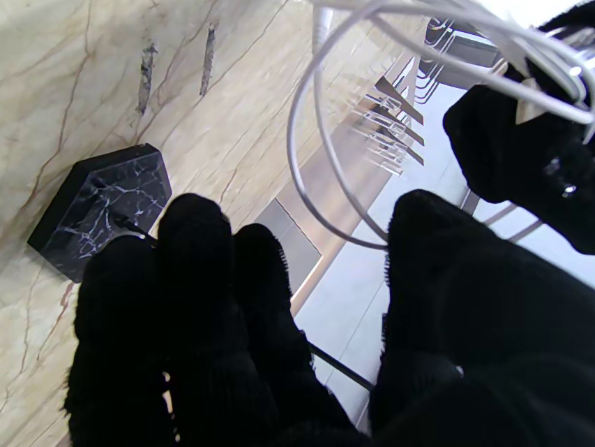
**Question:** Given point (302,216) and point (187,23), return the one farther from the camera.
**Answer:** point (302,216)

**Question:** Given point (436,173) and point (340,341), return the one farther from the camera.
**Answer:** point (436,173)

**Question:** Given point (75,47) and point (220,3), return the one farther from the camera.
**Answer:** point (220,3)

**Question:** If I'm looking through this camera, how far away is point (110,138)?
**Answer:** about 21.5 centimetres

